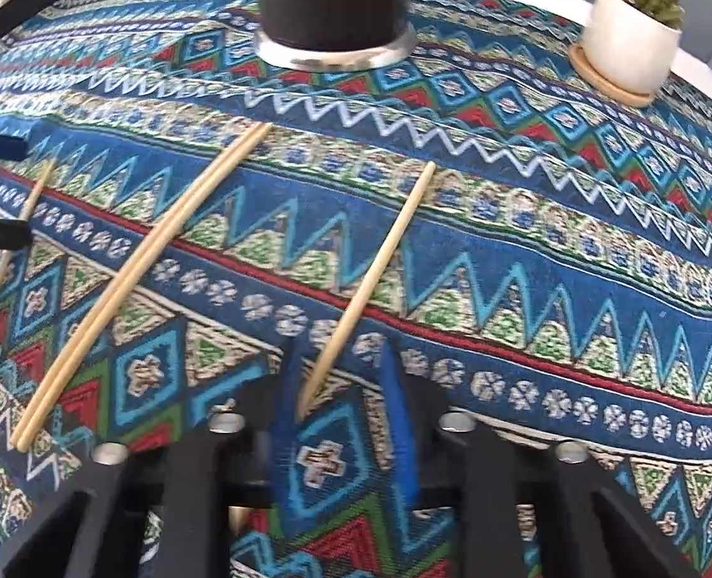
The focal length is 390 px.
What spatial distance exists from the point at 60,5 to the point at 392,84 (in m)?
0.576

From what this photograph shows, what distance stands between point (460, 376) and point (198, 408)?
0.090m

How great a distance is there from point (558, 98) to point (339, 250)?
189 mm

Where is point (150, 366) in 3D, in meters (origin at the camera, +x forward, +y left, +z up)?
(0.127, 0.075, -0.030)

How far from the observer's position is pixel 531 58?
232 millimetres

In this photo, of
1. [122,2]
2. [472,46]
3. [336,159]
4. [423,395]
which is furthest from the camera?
[122,2]

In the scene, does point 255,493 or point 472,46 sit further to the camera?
point 472,46

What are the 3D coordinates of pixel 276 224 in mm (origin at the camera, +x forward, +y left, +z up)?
(157, 33, 27)

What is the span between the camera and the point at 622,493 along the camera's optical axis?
0.181 ft

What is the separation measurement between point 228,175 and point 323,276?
0.071m

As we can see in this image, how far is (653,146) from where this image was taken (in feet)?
0.647

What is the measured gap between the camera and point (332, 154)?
17.6 centimetres

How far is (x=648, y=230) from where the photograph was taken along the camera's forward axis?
163 mm

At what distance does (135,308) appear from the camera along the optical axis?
0.137m

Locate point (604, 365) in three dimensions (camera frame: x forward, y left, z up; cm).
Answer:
(13.2, -10.0, -3.2)

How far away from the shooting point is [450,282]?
147 millimetres

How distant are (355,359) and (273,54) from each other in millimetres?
200

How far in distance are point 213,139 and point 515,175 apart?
15.3cm

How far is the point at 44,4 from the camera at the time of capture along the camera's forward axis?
32.7 centimetres

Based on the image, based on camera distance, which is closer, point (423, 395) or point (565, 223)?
point (423, 395)

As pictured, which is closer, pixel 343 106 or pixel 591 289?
pixel 591 289

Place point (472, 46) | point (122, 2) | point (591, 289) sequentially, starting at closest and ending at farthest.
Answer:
1. point (591, 289)
2. point (472, 46)
3. point (122, 2)

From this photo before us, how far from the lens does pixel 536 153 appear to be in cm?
18.1
